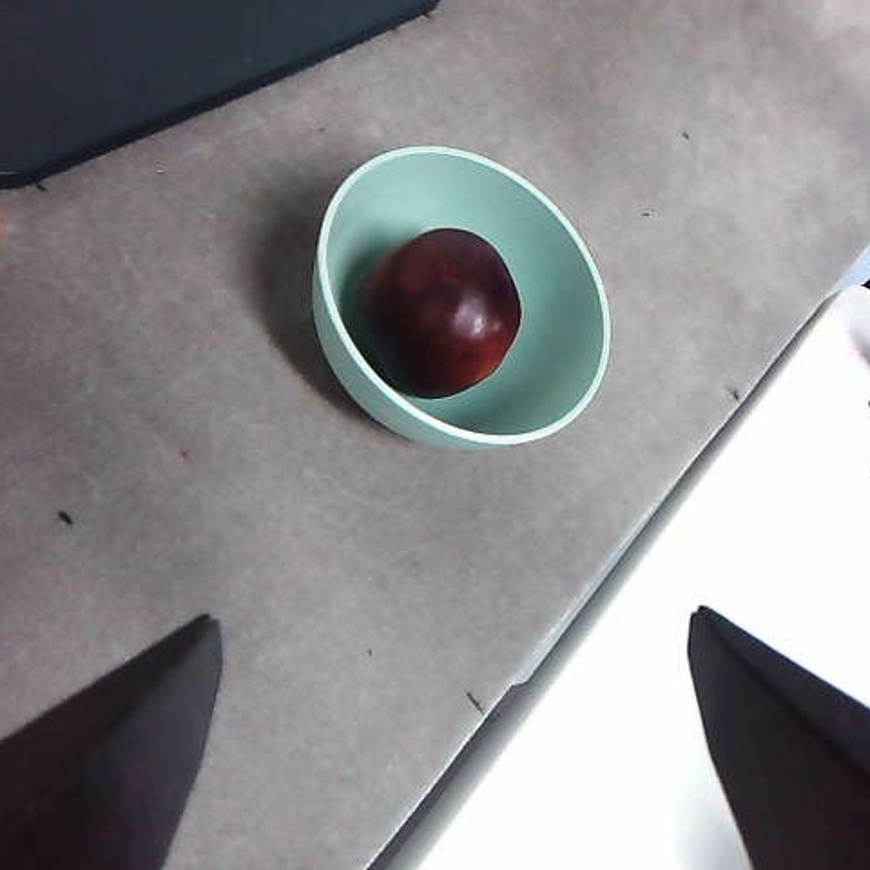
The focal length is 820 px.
Still short of the teal bowl at (410, 191) after the jaws advance 300 mm straight ahead? (Y/N)
N
how much do we translate the arm in the plane at right angles to the fingers to target the teal bowl at (410, 191)
A rough figure will do. Reply in plain English.
Lining up the fingers on the teal bowl at (410, 191) means moving them 20 mm left and 47 mm up.
